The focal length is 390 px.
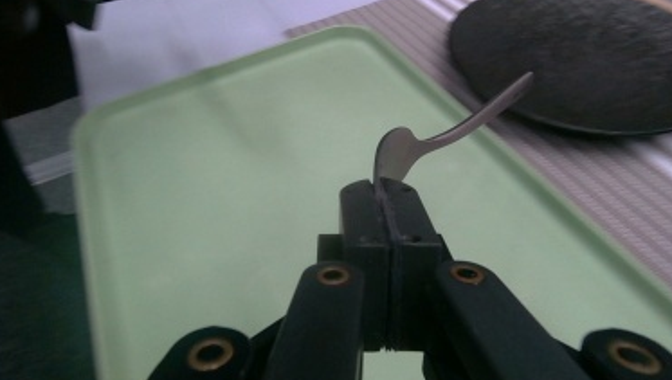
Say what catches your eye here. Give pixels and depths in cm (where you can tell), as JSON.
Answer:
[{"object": "spoon", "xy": [462, 125]}, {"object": "plate", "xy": [590, 51], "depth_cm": 32.9}]

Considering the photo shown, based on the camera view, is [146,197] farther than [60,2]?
Yes

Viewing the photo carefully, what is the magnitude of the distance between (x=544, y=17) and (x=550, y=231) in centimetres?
23.5

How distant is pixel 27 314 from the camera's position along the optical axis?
9.25 inches

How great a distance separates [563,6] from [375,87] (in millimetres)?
206

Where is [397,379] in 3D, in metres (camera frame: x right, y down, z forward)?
(0.030, 0.092, 0.190)

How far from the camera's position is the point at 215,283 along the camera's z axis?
0.745 feet

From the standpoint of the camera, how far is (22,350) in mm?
214

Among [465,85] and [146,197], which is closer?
[146,197]

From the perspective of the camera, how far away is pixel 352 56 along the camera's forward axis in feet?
1.168

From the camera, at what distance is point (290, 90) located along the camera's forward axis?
33.1 cm

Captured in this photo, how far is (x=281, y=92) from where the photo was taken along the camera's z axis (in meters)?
0.331

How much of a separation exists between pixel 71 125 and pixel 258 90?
1.311 m

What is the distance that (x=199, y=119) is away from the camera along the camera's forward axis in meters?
0.316

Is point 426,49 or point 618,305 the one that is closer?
point 618,305

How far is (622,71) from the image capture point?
309 mm

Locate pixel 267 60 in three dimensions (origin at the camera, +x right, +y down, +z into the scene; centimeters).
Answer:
(-6.2, -11.8, 35.7)
